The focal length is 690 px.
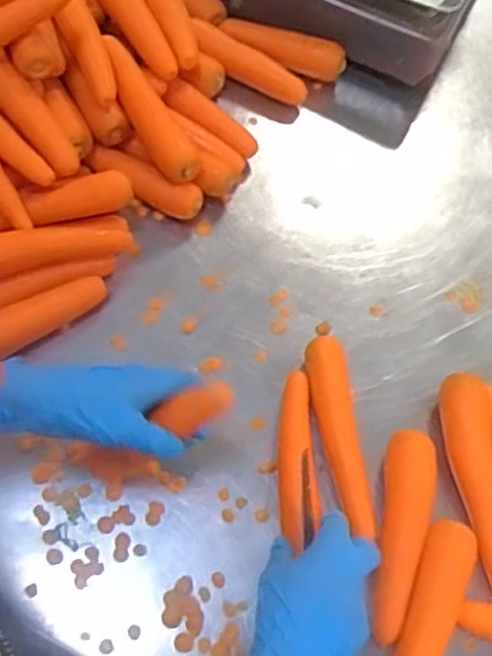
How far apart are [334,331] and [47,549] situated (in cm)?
34.7

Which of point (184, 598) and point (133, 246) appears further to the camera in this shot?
point (133, 246)

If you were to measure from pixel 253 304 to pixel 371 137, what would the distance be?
33.2 centimetres

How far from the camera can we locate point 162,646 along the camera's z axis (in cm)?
57.8

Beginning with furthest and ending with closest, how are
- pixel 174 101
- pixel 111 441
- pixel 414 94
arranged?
pixel 414 94 > pixel 174 101 > pixel 111 441

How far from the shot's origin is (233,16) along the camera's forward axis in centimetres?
89.1

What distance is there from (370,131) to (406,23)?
14.0 centimetres

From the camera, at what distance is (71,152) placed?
2.430ft

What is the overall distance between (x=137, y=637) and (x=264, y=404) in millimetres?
234

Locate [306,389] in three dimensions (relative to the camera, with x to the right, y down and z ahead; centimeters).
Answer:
(5.8, 5.9, 66.7)

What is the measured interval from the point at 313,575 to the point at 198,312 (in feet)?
0.984

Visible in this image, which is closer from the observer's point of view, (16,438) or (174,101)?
(16,438)

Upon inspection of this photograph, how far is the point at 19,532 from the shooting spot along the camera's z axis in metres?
0.609

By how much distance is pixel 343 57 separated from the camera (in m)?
0.862

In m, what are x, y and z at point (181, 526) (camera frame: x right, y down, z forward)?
(-0.058, 0.177, 0.627)

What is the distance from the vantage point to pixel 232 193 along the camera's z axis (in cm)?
79.3

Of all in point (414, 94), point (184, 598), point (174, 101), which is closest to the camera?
point (184, 598)

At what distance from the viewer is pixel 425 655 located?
56.2cm

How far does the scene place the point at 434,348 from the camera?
731mm

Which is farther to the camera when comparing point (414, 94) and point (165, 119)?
point (414, 94)

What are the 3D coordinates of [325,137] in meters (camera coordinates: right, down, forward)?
(0.099, -0.239, 0.863)

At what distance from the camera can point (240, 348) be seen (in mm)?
708

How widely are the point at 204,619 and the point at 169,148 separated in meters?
0.457
